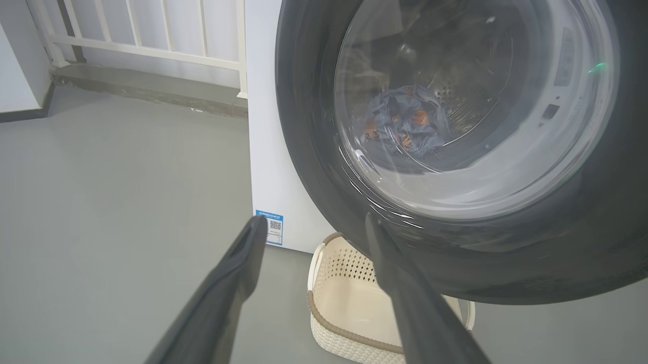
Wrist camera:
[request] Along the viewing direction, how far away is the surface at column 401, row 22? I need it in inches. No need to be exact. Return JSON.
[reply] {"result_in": 14}
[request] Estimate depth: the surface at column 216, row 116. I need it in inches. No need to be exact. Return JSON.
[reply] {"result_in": 46}
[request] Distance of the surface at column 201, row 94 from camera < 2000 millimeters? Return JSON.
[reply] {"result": true}
